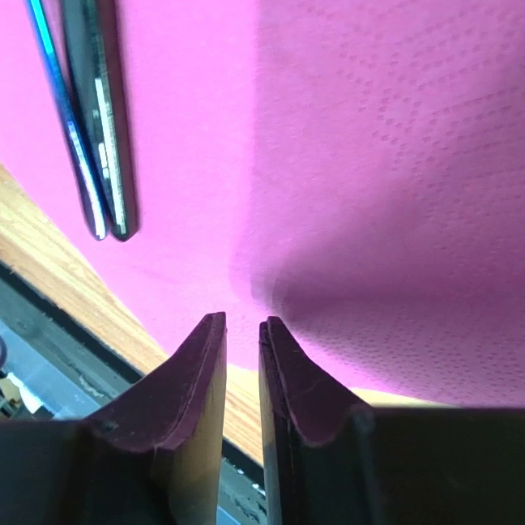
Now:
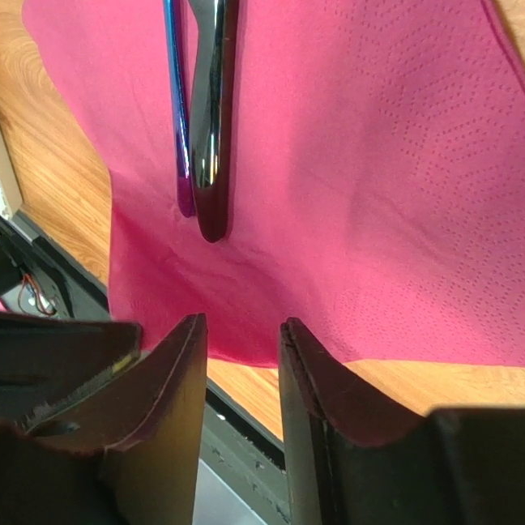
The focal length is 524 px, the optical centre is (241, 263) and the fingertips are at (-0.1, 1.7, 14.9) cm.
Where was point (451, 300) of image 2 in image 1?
[443, 335]
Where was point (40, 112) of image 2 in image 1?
out of view
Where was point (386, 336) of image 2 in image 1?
[350, 363]
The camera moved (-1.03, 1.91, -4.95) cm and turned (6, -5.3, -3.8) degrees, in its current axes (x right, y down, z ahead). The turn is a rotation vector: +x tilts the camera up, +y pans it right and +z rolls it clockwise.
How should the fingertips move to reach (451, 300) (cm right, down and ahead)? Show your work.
In image 1: (443, 335)
Lens distortion: small
With the camera's turn undone = (443, 335) rotated by (-6, 5.3, 3.8) degrees = (499, 412)
Disparity in y = 412 - 300 = 112 px
Pixels from centre = 412 - 263 = 149 px
Depth = (focal length · move down - pixels from centre · move ahead) / disparity = (524 · 1.91 - 149 · (-4.95)) / 112 = (1000.84 - (-737.55)) / 112 = 1738.39 / 112 = 15.5 cm
Right of the camera = (x - centre x) · depth / focal length = (451 - 241) · 15.5 / 524 = 6.2 cm
Down from the camera = (y - centre y) · depth / focal length = (300 - 263) · 15.5 / 524 = 1.1 cm
Offset = (right, down, depth) - fingertips = (6.2, 1.1, 15.5) - (-0.1, 1.7, 14.9) = (6.3, -0.6, 0.6) cm
Between the fingers? no
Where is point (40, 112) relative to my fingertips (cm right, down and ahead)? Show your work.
In image 1: out of view, so can't triangulate
Depth by eye ≈ 30.6 cm
Right of the camera ≈ -11.9 cm
Down from the camera ≈ -8.9 cm
Offset = (right, down, depth) - fingertips = (-11.9, -8.9, 30.6) - (-0.1, 1.7, 14.9) = (-11.8, -10.6, 15.7) cm
Between the fingers? no
